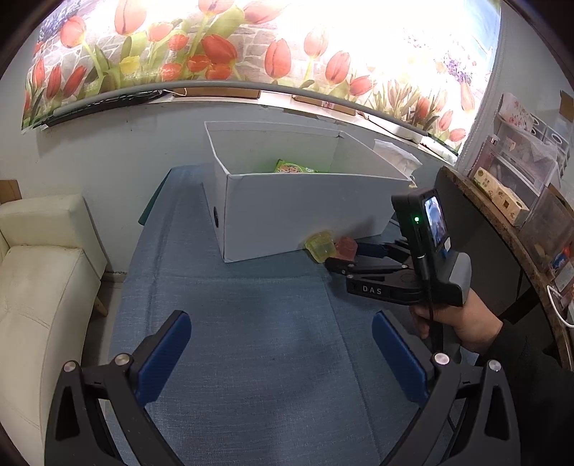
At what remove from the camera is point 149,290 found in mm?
214

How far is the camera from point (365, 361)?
0.206m

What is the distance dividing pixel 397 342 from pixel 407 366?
13 millimetres

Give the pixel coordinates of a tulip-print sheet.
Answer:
(215,46)

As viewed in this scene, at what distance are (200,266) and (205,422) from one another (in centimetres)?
17.5

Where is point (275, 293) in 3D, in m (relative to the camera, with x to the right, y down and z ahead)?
(-0.009, 0.052, 0.250)

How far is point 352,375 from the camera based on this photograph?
193mm

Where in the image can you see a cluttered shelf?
[512,186]

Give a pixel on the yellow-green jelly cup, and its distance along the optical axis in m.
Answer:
(320,247), 0.286 m

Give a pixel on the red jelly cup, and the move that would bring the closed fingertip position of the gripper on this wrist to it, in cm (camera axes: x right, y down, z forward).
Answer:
[346,247], offset (8.6, -3.4, 16.2)

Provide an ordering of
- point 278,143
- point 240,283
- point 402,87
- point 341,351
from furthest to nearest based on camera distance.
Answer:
point 402,87 → point 278,143 → point 240,283 → point 341,351

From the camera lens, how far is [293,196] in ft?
0.750

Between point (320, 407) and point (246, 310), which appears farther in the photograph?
point (246, 310)

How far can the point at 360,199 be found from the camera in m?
0.277

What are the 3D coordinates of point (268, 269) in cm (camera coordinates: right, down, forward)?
(-1.9, 2.7, 27.3)

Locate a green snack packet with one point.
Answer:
[296,168]

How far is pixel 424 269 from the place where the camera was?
172 mm

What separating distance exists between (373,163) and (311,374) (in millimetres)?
354

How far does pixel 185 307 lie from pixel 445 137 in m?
0.905

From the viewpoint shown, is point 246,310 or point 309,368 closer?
point 309,368

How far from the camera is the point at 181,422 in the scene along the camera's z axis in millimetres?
131

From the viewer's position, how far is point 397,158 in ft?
1.312
